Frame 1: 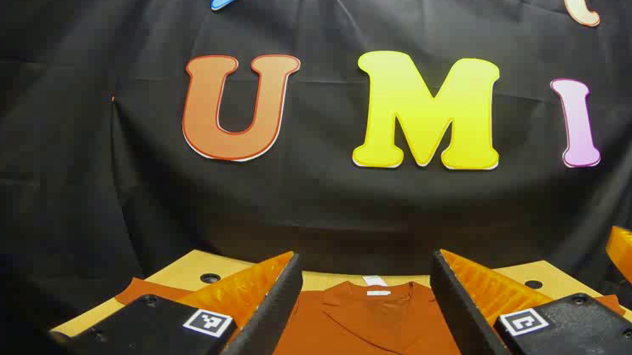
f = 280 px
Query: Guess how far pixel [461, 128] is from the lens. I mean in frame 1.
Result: about 53.2 cm
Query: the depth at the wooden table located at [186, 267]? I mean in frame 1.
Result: about 66.9 cm
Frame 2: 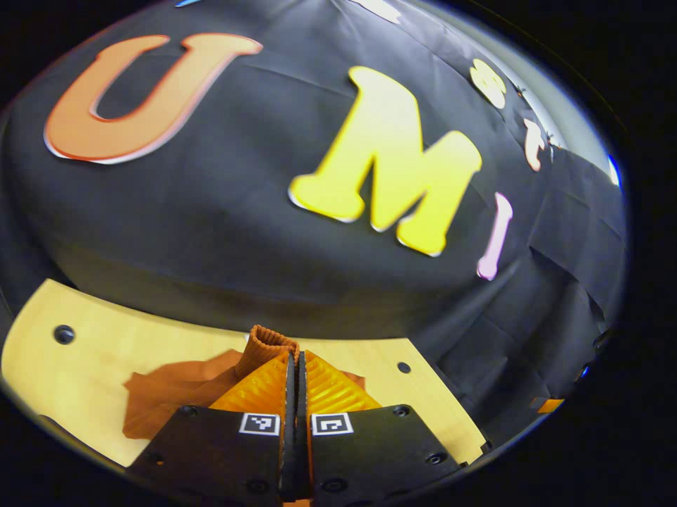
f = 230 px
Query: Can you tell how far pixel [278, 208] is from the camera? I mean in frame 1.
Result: about 64.0 cm
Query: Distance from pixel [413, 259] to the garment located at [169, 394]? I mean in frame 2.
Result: about 51.6 cm
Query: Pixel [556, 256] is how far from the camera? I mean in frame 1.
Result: about 54.0 cm
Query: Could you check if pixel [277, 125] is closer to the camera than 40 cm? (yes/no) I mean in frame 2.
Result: yes
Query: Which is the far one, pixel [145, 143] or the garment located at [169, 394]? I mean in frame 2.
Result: the garment located at [169, 394]
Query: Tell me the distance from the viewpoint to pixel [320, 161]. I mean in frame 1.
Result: about 60.0 cm
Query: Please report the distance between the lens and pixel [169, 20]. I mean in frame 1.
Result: about 63.4 cm
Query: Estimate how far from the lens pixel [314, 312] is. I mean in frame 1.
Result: about 52.4 cm
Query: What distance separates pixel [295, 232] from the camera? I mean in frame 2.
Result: about 31.4 cm
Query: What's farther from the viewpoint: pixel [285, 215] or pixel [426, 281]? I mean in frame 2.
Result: pixel [426, 281]
